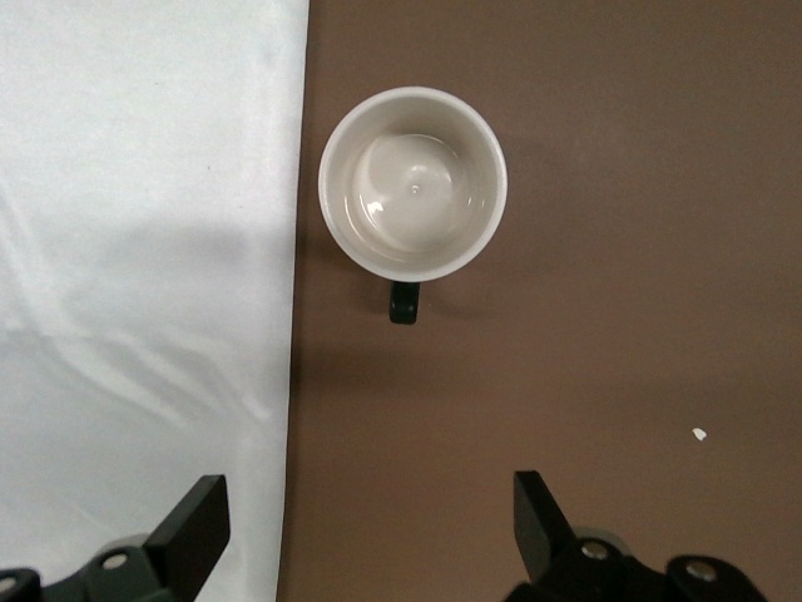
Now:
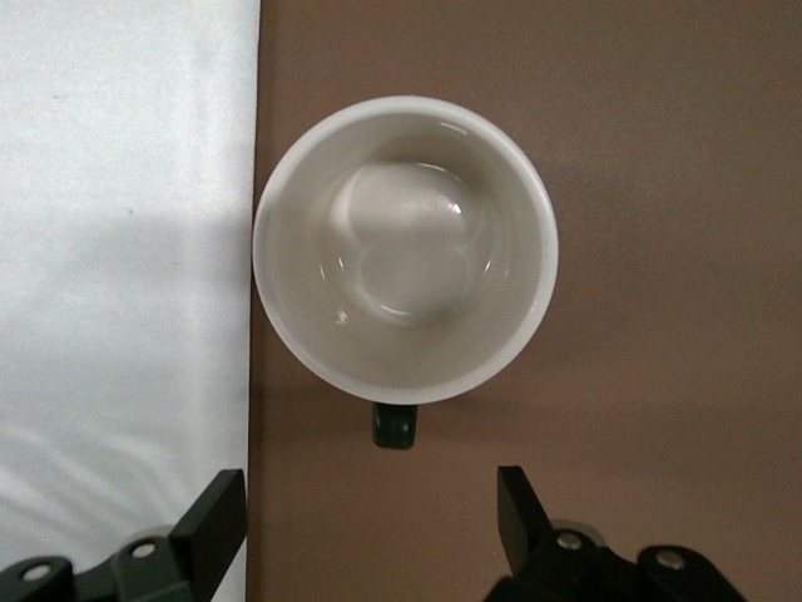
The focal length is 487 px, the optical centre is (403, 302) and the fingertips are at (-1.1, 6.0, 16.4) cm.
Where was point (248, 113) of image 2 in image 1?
[299, 96]
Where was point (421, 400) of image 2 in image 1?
[422, 278]
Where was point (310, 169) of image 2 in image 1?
[348, 138]
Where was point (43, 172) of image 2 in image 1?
[144, 139]
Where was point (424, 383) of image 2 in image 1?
[423, 270]
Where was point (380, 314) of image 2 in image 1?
[391, 243]
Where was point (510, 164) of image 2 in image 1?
[479, 129]
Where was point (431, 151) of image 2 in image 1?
[428, 125]
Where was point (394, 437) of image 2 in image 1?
[402, 315]
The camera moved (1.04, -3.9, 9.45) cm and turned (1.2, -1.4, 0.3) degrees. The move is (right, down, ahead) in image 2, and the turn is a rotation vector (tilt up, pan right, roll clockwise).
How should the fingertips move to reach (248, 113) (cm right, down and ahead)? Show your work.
Match in image 1: (299, 96)
Lens distortion: small
With the camera's turn undone = (299, 96) rotated by (-1.2, 1.4, -0.3) degrees = (311, 109)
Parallax in x = 311 - 248 = 63 px
Pixels from centre = 311 - 403 = -92 px
Depth = (focal length × move right - pixels from centre × move ahead) / parallax = (487 × 1.04 - (-92) × 9.45) / 63 = (506.48 - (-869.4)) / 63 = 1375.88 / 63 = 21.8 cm
Right of the camera = (x - centre x) × depth / focal length = (248 - 403) × 21.8 / 487 = -6.9 cm
Down from the camera = (y - centre y) × depth / focal length = (113 - 302) × 21.8 / 487 = -8.5 cm
Offset = (right, down, depth) - fingertips = (-6.9, -8.5, 21.8) - (-1.1, 6.0, 16.4) = (-5.8, -14.5, 5.4) cm
Between the fingers? no
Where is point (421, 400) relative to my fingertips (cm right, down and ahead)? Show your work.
Match in image 1: (422, 278)
Lens distortion: small
With the camera's turn undone = (422, 278) rotated by (-1.2, 1.4, -0.3) degrees = (434, 288)
Parallax in y = 288 - 400 = -112 px
Pixels from centre = 288 - 302 = -14 px
Depth = (focal length × move down - pixels from centre × move ahead) / parallax = (487 × (-3.9) - (-14) × 9.45) / (-112) = (-1899.3 - (-132.3)) / (-112) = -1767 / (-112) = 15.8 cm
Right of the camera = (x - centre x) × depth / focal length = (421 - 403) × 15.8 / 487 = 0.6 cm
Down from the camera = (y - centre y) × depth / focal length = (400 - 302) × 15.8 / 487 = 3.2 cm
Offset = (right, down, depth) - fingertips = (0.6, 3.2, 15.8) - (-1.1, 6.0, 16.4) = (1.7, -2.8, -0.6) cm
Between the fingers? no
